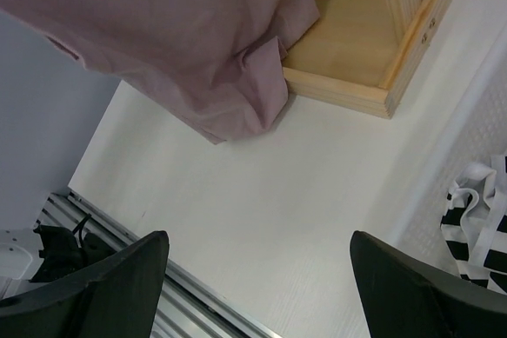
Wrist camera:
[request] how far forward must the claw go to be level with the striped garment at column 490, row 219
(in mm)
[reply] About 111 mm.
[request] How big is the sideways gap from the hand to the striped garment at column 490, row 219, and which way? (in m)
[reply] Probably 0.226 m to the right.
